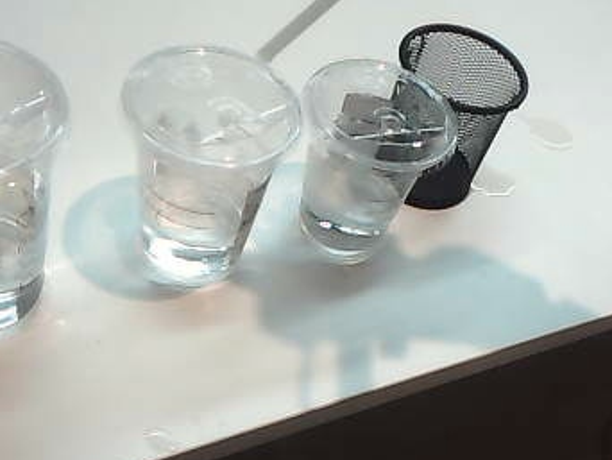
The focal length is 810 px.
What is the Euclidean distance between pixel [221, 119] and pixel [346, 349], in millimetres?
165 mm

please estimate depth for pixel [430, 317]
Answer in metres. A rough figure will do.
0.53 m

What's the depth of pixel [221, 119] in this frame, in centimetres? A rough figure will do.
44 cm

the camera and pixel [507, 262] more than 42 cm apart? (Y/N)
Y

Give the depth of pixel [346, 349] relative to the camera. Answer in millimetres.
503 mm

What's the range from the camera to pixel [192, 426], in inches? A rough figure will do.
18 in

